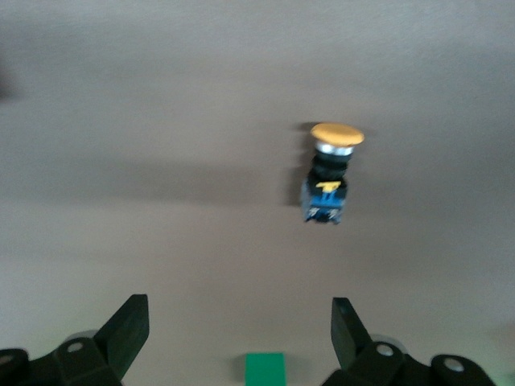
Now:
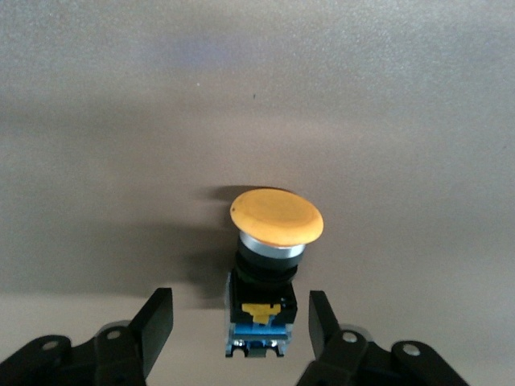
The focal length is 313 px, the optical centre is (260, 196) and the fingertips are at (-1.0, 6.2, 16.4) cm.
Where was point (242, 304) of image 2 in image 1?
[316, 184]
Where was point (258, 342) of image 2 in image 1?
[324, 212]
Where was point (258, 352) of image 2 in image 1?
[325, 219]
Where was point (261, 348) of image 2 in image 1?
[325, 218]
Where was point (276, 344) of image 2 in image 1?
[334, 215]
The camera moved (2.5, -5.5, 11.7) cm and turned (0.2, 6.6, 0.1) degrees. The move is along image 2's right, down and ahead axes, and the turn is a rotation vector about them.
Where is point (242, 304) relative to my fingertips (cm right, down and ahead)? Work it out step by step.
In image 1: (316, 184)
Lens distortion: small
Without the rotation = (316, 184) rotated by (-0.2, -6.6, -0.1) degrees = (279, 185)
Parallax in y = 185 − 304 = -119 px
Pixels from centre = 185 − 196 = -11 px
Depth = (focal length × move down − pixels from centre × move ahead) ÷ parallax = (313 × (-5.5) − (-11) × 11.7) ÷ (-119) = (-1721.5 − (-128.7)) ÷ (-119) = -1592.8 ÷ (-119) = 13.4 cm
Right of the camera = (x − centre x) × depth ÷ focal length = (242 − 260) × 13.4 ÷ 313 = -0.8 cm
Down from the camera = (y − centre y) × depth ÷ focal length = (304 − 196) × 13.4 ÷ 313 = 4.6 cm
Offset = (right, down, depth) − fingertips = (-0.8, 4.6, 13.4) − (-1.0, 6.2, 16.4) = (0.2, -1.6, -3.0) cm
Between the fingers? no
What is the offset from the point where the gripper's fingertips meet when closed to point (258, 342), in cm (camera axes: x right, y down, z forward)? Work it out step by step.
In image 1: (324, 212)
Lens distortion: small
Without the rotation = (324, 212) rotated by (-0.2, -6.6, -0.1) degrees = (287, 213)
Parallax in y = 213 − 342 = -129 px
Pixels from centre = 213 − 196 = 17 px
Depth = (focal length × move down − pixels from centre × move ahead) ÷ parallax = (313 × (-5.5) − 17 × 11.7) ÷ (-129) = (-1721.5 − 198.9) ÷ (-129) = -1920.4 ÷ (-129) = 14.9 cm
Right of the camera = (x − centre x) × depth ÷ focal length = (258 − 260) × 14.9 ÷ 313 = -0.1 cm
Down from the camera = (y − centre y) × depth ÷ focal length = (342 − 196) × 14.9 ÷ 313 = 7.0 cm
Offset = (right, down, depth) − fingertips = (-0.1, 7.0, 14.9) − (-1.0, 6.2, 16.4) = (0.9, 0.8, -1.5) cm
Between the fingers? yes
